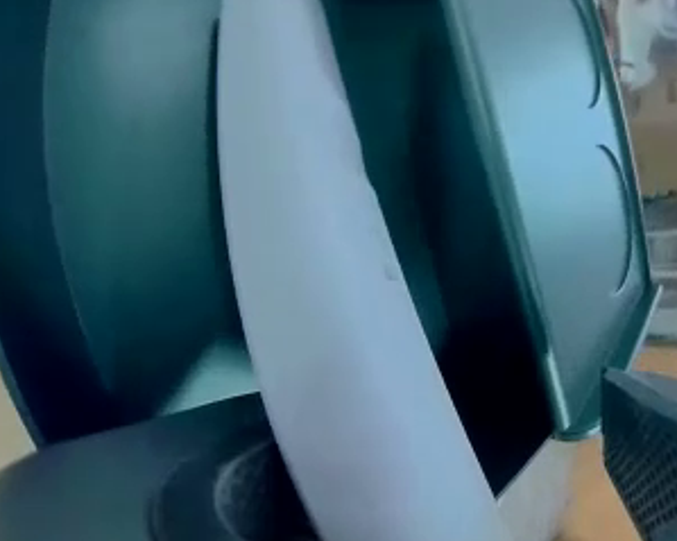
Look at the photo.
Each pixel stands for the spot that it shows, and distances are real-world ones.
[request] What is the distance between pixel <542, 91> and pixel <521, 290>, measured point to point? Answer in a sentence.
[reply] A string stretched from pixel <542, 91> to pixel <521, 290> would measure 8.5 centimeters.
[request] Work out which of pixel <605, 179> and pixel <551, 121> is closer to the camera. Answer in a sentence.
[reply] Of pixel <605, 179> and pixel <551, 121>, the lower depth value goes to pixel <551, 121>.
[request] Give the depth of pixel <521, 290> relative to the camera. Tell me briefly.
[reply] Looking through the camera, pixel <521, 290> is about 10.4 centimeters away.
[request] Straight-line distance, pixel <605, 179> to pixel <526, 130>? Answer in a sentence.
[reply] Pixel <526, 130> lies at a distance from pixel <605, 179> of about 7.9 centimeters.
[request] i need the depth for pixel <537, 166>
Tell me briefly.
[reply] Pixel <537, 166> sits 10.9 centimeters from the camera.
